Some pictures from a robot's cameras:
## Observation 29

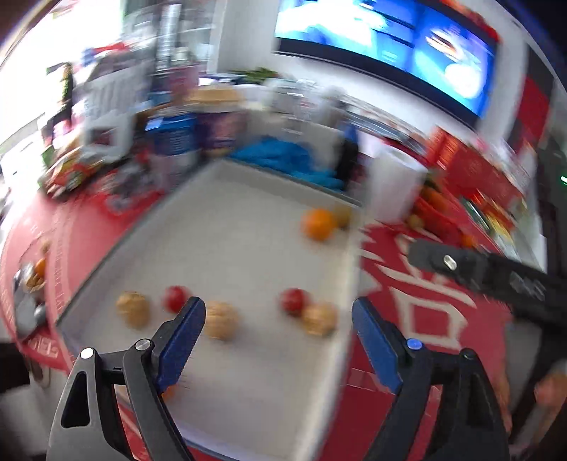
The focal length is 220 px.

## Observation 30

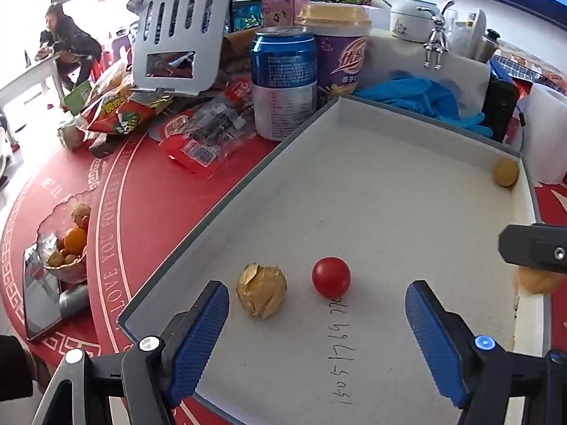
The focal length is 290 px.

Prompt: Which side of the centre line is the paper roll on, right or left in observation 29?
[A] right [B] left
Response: A

